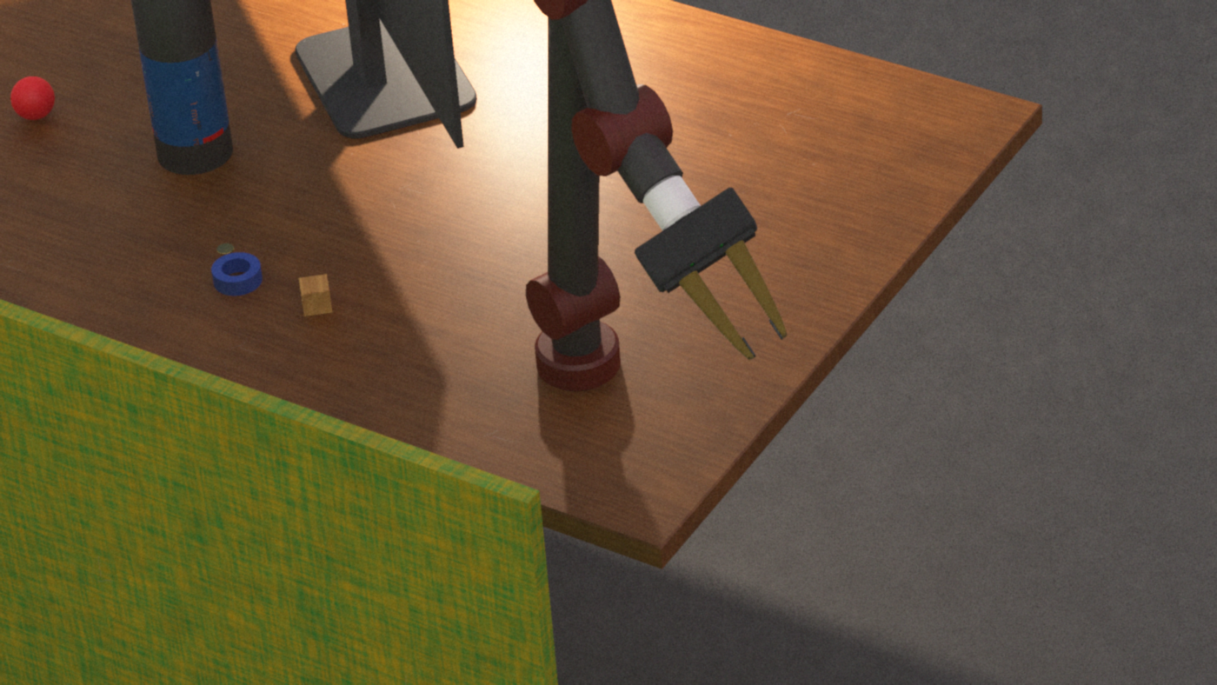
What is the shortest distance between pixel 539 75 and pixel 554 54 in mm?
743

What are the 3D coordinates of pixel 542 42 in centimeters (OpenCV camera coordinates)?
(-7.8, -35.8, 439.9)

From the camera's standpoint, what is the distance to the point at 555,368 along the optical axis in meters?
3.863

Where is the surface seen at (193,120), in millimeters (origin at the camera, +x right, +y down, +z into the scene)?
(-471, -252, 4183)

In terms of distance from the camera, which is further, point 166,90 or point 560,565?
point 560,565

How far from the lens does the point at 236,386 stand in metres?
3.532

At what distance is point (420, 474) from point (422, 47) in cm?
80.6

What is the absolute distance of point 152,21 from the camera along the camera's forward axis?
4102 millimetres

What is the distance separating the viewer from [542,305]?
3834 millimetres

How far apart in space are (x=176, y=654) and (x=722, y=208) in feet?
2.511

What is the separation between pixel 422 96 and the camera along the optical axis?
4308 mm

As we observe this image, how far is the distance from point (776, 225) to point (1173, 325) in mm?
1201

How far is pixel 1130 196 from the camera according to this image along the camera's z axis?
536.0cm

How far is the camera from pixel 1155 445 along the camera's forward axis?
4.924 meters

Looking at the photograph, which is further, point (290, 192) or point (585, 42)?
point (290, 192)

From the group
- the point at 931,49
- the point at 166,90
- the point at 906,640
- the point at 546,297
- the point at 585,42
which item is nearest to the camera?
the point at 585,42

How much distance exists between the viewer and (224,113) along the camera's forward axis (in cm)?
421.6
